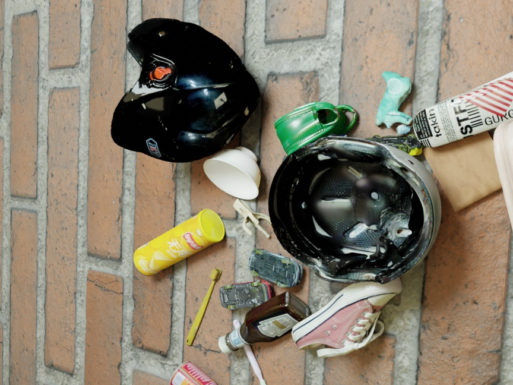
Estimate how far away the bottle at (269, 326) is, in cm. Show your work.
Edge pixels: (219, 348), (305, 303)
Actual span ≈ 18.4 cm
Span in the image = √((305 − 219)² + (348 − 303)²) = 97 px
Focal length ≈ 540 px
Distance = focal length × actual span ÷ span in the image = 540 × 18.4 ÷ 97 = 102.4 cm
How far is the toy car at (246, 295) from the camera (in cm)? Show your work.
Edge pixels: (220, 299), (272, 291)
Actual span ≈ 10.4 cm
Span in the image = √((272 − 220)² + (299 − 291)²) = 53 px
Distance = focal length × actual span ÷ span in the image = 540 × 10.4 ÷ 53 = 106.0 cm
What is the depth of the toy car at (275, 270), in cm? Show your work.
Edge pixels: (249, 259), (302, 277)
Actual span ≈ 10.6 cm
Span in the image = √((302 − 249)² + (277 − 259)²) = 56 px
Distance = focal length × actual span ÷ span in the image = 540 × 10.6 ÷ 56 = 102.2 cm
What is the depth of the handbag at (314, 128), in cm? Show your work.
Edge pixels: (277, 136), (354, 109)
Actual span ≈ 13.7 cm
Span in the image = √((354 − 277)² + (136 − 109)²) = 82 px
Distance = focal length × actual span ÷ span in the image = 540 × 13.7 ÷ 82 = 90.2 cm
